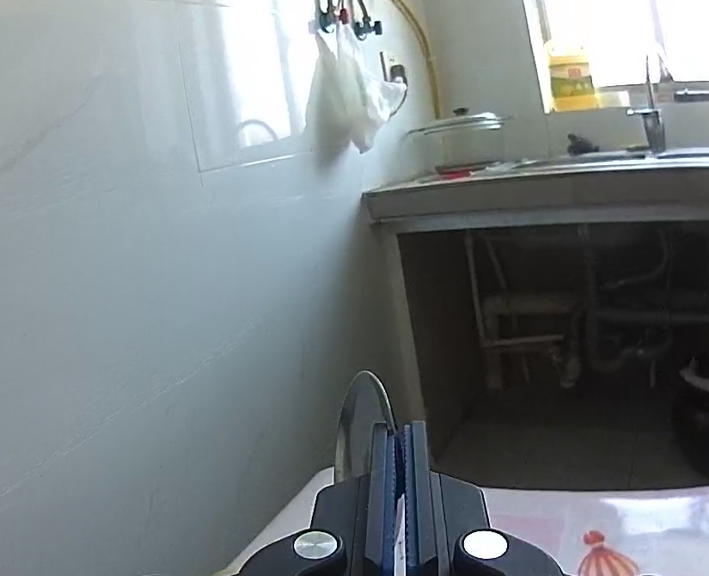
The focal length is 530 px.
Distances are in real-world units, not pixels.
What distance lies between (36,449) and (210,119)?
1.885 ft

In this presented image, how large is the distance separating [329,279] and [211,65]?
19.78 inches

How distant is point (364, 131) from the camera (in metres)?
1.10

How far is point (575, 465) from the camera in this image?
4.123 ft

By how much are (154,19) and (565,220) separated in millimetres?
859

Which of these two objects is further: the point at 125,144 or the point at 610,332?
the point at 610,332

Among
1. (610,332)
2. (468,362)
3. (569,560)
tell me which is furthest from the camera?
(468,362)

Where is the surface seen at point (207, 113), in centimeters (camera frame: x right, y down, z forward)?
(-24.9, -29.2, 83.0)

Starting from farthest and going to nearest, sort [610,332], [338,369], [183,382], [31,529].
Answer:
[610,332], [338,369], [183,382], [31,529]

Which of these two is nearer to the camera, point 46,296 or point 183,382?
point 46,296

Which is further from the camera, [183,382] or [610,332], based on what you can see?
[610,332]

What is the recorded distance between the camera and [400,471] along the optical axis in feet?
0.35

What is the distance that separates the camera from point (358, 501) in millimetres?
92

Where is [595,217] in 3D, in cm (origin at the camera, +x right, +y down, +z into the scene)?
(48.2, -14.8, 98.4)

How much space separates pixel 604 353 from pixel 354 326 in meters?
0.73

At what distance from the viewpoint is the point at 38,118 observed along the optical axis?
575mm

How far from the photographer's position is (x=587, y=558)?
16.99 inches

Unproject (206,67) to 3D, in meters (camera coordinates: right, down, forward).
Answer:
(-0.256, -0.373, 0.820)

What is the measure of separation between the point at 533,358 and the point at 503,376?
12.8cm

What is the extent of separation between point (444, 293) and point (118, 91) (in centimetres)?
105.7

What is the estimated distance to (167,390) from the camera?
75.3 centimetres

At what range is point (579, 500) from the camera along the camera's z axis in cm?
52.1

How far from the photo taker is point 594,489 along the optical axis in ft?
3.73
